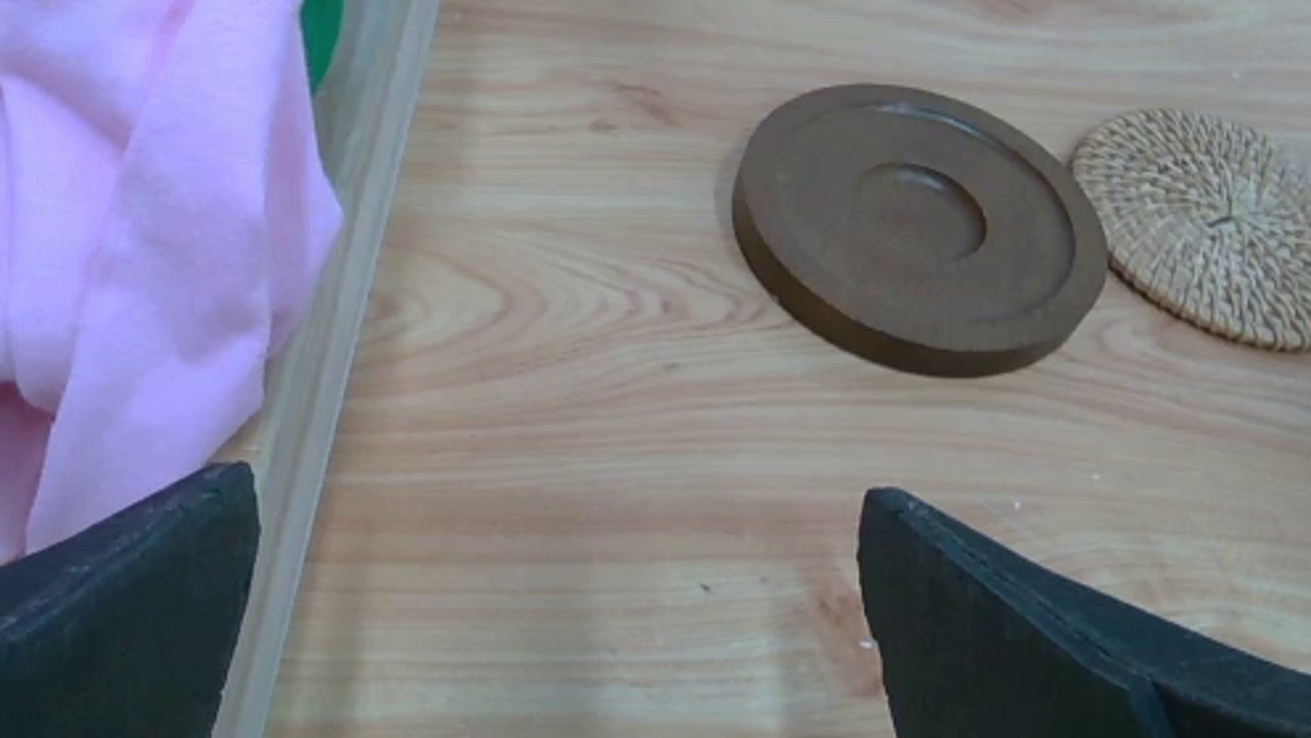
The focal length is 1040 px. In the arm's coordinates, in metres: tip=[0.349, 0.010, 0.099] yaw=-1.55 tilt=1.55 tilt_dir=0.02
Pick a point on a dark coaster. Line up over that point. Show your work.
Dark coaster: pixel (910, 228)
Spot straight below the gripper: (526, 718)
Offset right in the image ≈ 0.106 m
Offset up in the image ≈ 0.146 m
Image right, in the arm's axes = (cos(yaw), sin(yaw)) = (cos(-1.55), sin(-1.55)) = (0.021, -1.000)
Image up, in the arm's axes = (-sin(yaw), cos(yaw)) = (1.000, 0.021)
Move = offset right · image right + offset up · image up = 0.106 · (0.021, -1.000) + 0.146 · (1.000, 0.021) = (0.148, -0.103) m
Target = tip + move = (0.349, 0.010) + (0.148, -0.103) = (0.497, -0.093) m
Length of the move = √(0.148² + (-0.103)²) = 0.180 m
Lined up before moving (within 0.02 m)? 0.180 ≥ 0.02, so no
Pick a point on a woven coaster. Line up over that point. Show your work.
Woven coaster: pixel (1235, 236)
Spot straight below the gripper: (526, 718)
Offset right in the image ≈ 0.212 m
Offset up in the image ≈ 0.156 m
Image right, in the arm's axes = (cos(yaw), sin(yaw)) = (cos(-1.55), sin(-1.55)) = (0.021, -1.000)
Image up, in the arm's axes = (-sin(yaw), cos(yaw)) = (1.000, 0.021)
Move = offset right · image right + offset up · image up = 0.212 · (0.021, -1.000) + 0.156 · (1.000, 0.021) = (0.160, -0.209) m
Target = tip + move = (0.349, 0.010) + (0.160, -0.209) = (0.509, -0.199) m
Length of the move = √(0.160² + (-0.209)²) = 0.263 m
Lined up before moving (within 0.02 m)? 0.263 ≥ 0.02, so no
